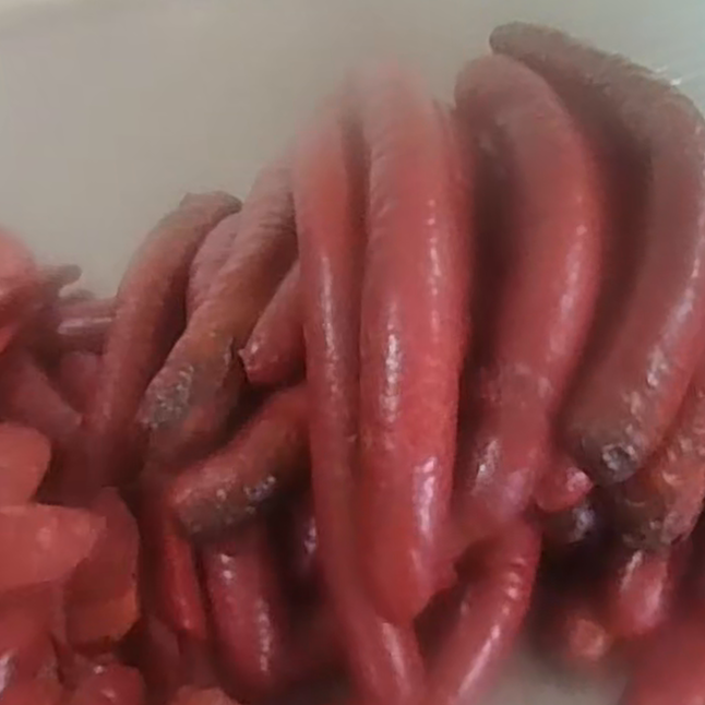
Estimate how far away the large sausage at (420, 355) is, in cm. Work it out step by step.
Endpoints: (417, 85), (410, 622)
True span ≈ 22.1 cm
Span in pixels = √((417 − 410)² + (622 − 85)²) = 537 px
Focal length ≈ 840 px
Distance = focal length × true span / span in pixels = 840 × 22.1 / 537 = 34.6 cm
